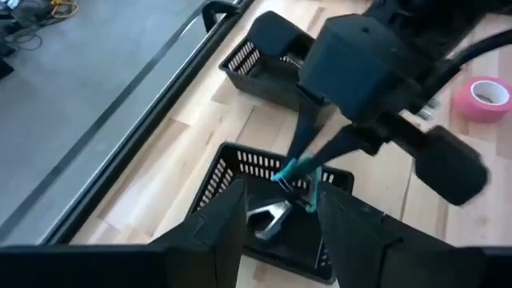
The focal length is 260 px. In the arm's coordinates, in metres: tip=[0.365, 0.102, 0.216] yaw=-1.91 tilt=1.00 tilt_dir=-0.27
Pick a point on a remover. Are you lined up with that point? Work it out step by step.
Remover: pixel (292, 170)
Spot straight below the gripper: (287, 269)
Offset right in the picture: about 0.009 m
Offset up in the picture: about 0.068 m
Picture right, in the arm's axes = (cos(yaw), sin(yaw)) = (cos(-1.91), sin(-1.91)) = (-0.333, -0.943)
Picture up, in the arm's axes = (-sin(yaw), cos(yaw)) = (0.943, -0.333)
Move = offset right * picture right + offset up * picture up = 0.009 * (-0.333, -0.943) + 0.068 * (0.943, -0.333) = (0.061, -0.031) m
New position = tip + move = (0.365, 0.102) + (0.061, -0.031) = (0.426, 0.071) m
Distance to move = sqrt(0.061^2 + (-0.031)^2) = 0.068 m
Lined up (within 0.02 m)? 0.068 >= 0.02, so no
